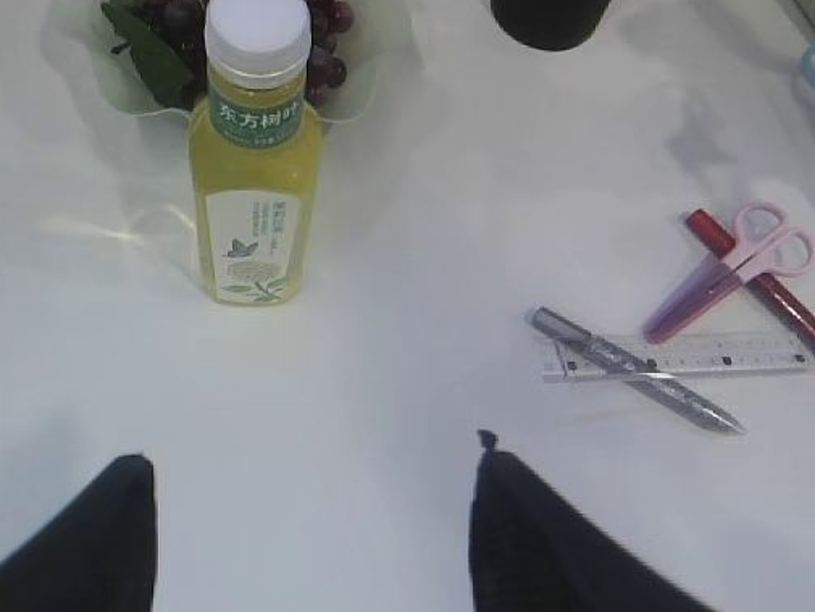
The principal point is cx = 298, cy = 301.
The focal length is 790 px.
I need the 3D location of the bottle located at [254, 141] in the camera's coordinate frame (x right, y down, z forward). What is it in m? (-0.019, -0.068, 0.336)
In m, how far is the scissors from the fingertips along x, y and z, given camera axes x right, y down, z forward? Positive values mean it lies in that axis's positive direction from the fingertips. (0.251, -0.044, 0.368)
